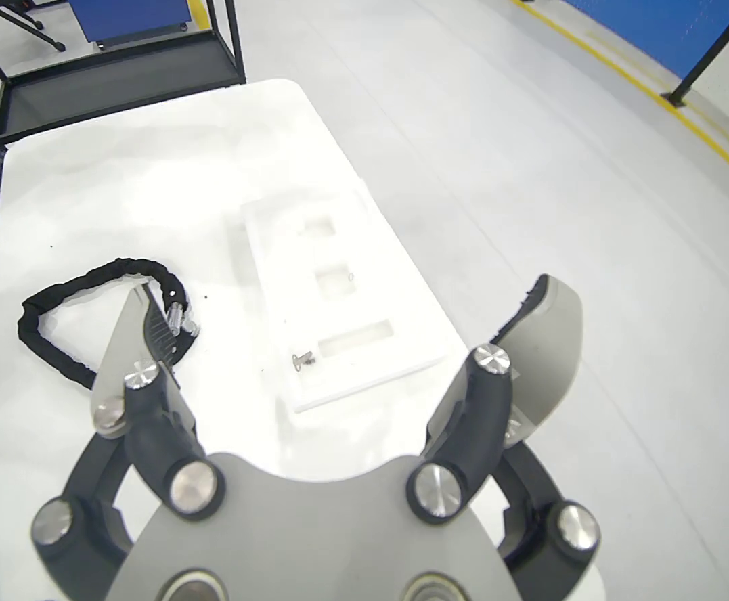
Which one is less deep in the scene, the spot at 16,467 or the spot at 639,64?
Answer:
the spot at 16,467
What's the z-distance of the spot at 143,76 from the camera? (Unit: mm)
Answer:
902 millimetres
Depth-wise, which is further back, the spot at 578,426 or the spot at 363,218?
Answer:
the spot at 578,426
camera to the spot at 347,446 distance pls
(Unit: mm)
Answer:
396 millimetres
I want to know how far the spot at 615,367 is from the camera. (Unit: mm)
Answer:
1157 millimetres
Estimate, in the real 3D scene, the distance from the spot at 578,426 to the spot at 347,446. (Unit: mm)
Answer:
966 millimetres
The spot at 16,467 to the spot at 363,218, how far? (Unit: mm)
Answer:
530 millimetres
